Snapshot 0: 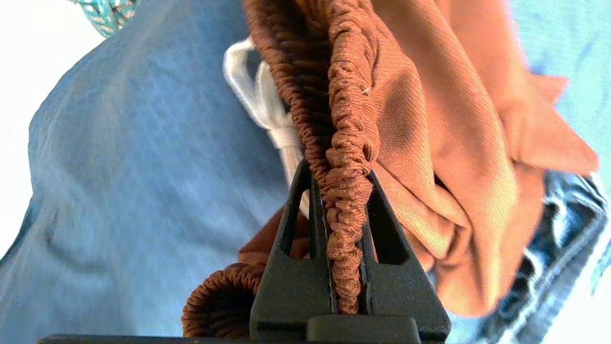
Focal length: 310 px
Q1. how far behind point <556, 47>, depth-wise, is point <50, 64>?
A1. roughly 20.7 centimeters

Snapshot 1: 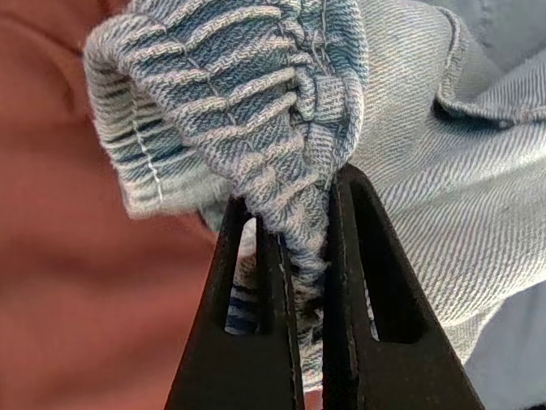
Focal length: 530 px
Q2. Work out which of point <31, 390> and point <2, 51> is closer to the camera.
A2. point <2, 51>

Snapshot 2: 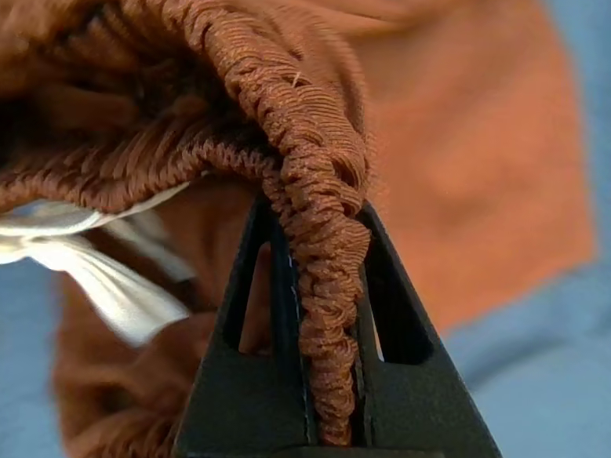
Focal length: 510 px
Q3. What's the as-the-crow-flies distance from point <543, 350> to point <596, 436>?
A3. roughly 9.0 centimeters

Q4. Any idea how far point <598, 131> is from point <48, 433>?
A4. roughly 41.7 centimeters

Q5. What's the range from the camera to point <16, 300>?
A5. roughly 25.6 centimeters

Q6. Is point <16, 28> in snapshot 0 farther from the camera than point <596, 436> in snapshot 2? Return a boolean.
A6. true

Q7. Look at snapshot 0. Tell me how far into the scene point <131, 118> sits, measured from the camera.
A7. roughly 17.2 centimeters

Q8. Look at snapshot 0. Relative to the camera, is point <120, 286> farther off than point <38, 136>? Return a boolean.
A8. false

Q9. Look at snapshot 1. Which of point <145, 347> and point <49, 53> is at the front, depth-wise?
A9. point <49, 53>

